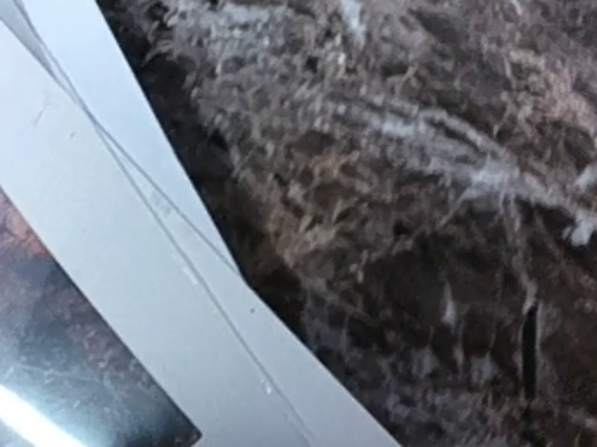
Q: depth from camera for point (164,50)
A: ~11.8cm
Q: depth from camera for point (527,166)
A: ~10.3cm
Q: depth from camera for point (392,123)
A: ~10.8cm
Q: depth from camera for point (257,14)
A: ~11.5cm
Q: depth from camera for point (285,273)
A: ~11.0cm
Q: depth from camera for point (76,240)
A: ~11.6cm
